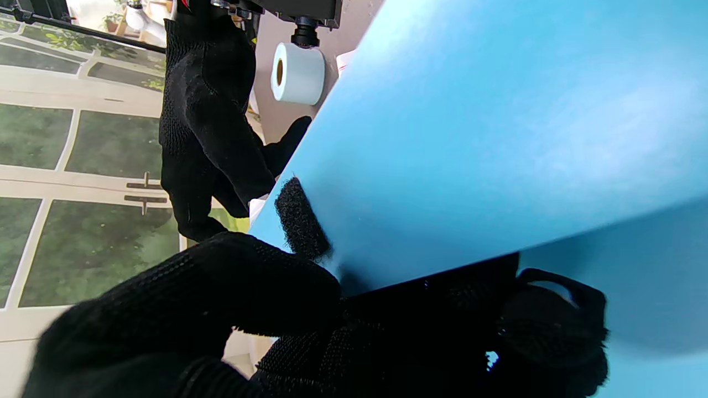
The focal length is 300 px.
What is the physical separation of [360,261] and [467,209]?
0.117 ft

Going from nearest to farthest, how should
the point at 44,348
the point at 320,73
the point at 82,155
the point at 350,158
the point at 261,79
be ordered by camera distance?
1. the point at 44,348
2. the point at 350,158
3. the point at 320,73
4. the point at 82,155
5. the point at 261,79

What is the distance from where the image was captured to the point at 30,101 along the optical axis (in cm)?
62.8

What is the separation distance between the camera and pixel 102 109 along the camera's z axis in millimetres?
703

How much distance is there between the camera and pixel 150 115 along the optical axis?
0.759 meters

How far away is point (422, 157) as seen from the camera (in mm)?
69

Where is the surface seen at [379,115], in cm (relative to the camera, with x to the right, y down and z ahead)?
(0.8, -2.3, 7.4)

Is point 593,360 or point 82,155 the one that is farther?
point 82,155

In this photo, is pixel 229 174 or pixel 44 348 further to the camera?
pixel 229 174

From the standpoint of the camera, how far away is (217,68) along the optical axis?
16.4 centimetres

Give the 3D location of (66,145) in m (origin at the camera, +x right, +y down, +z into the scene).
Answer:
(-0.556, -0.131, 0.595)

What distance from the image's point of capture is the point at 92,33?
0.891 m

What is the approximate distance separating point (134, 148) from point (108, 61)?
1.264 ft

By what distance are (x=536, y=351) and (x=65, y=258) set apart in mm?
605

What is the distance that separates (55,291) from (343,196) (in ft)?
1.775

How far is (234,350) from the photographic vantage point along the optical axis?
497 mm

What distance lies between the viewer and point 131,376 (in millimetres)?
49

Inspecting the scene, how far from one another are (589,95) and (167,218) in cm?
65.3

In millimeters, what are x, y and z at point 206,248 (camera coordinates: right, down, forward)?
(-31, 8, 68)

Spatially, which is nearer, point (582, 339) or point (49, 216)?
point (582, 339)

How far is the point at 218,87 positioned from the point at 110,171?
0.596m

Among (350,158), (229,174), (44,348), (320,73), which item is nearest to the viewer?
(44,348)

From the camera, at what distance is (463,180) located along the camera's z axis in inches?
2.50
